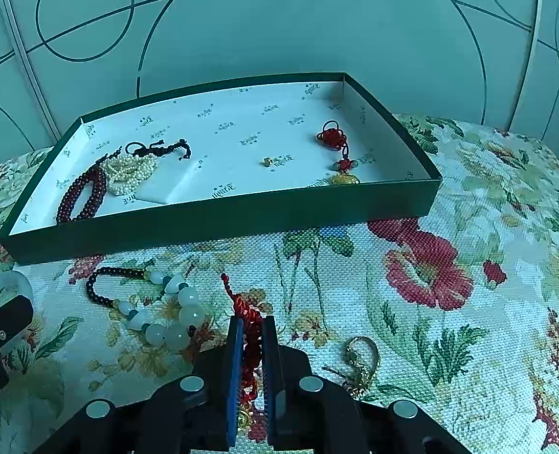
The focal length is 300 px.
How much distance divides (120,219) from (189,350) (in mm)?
89

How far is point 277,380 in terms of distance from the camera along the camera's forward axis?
0.079 m

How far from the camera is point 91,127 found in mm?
309

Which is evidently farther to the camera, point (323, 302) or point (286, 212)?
point (286, 212)

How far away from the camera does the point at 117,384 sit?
0.415 ft

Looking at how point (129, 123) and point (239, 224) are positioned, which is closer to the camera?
point (239, 224)

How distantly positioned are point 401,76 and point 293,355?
371 millimetres

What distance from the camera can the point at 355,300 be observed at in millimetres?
162

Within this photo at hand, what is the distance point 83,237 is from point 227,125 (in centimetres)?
18.7

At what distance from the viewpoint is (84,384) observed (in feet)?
0.407

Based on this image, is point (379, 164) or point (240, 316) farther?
point (379, 164)

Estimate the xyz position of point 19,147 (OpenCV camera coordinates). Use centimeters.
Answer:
(-44.3, -15.1, 36.6)

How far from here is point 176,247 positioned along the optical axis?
7.54 inches

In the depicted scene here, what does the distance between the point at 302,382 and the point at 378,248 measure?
128 mm

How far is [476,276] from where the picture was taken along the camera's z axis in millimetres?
168

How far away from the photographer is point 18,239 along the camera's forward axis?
160 millimetres

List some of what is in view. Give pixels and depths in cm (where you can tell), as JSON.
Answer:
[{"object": "green box", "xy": [223, 224], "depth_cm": 18.4}, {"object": "beaded bracelet", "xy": [155, 303]}, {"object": "red knotted cord charm", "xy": [248, 322]}]

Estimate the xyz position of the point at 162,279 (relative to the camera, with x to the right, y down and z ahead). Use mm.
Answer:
(-69, 30, 167)
